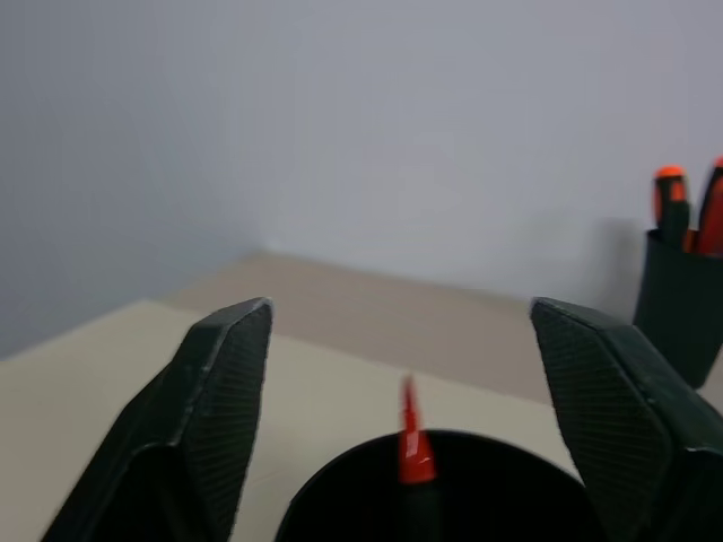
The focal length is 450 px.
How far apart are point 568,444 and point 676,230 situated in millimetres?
333

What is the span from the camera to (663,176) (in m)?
0.367

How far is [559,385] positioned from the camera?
0.088m

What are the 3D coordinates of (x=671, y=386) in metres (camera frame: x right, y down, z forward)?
(0.044, 0.016, 0.062)

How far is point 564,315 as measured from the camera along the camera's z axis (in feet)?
0.283

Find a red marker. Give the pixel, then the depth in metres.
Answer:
(414,449), 0.138 metres

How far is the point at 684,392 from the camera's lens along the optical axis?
0.200ft

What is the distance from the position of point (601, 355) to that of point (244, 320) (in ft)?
0.201

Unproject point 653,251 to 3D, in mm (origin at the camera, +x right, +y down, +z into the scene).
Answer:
(234, -17, 354)

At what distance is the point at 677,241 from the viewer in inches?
13.33

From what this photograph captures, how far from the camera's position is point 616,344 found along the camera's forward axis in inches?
2.76

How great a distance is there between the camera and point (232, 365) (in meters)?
0.074

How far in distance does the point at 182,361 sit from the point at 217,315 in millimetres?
17

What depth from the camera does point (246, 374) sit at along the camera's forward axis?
82 mm

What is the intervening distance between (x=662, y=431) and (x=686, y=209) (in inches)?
13.99
